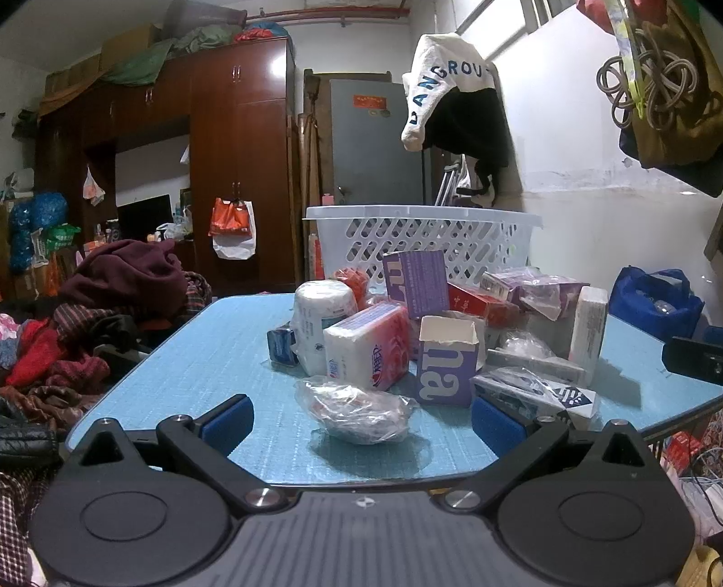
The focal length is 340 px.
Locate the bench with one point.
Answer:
(190, 362)

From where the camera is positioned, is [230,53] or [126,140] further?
[126,140]

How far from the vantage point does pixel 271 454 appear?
17.3 cm

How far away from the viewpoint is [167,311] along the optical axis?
0.886 metres

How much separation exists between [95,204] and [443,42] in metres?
3.040

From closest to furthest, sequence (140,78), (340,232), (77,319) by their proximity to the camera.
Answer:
1. (340,232)
2. (77,319)
3. (140,78)

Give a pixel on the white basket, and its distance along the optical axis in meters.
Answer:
[421,239], 0.367 meters

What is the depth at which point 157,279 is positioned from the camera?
0.846m

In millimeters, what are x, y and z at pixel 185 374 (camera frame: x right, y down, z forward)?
(-154, 69, 261)

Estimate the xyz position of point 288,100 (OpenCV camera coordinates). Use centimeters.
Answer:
(-56.3, -152.0, 229.6)

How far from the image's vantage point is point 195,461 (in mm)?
66

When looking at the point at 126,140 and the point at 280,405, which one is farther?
the point at 126,140

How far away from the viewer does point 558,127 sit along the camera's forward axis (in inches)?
37.26

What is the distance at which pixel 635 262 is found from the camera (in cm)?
67.9

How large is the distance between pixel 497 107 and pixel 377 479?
1.598 meters

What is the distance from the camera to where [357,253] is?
374 mm

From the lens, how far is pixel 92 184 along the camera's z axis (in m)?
2.236

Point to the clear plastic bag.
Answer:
(358,409)

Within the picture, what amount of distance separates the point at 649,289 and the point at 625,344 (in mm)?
516

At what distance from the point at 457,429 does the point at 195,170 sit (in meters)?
2.673
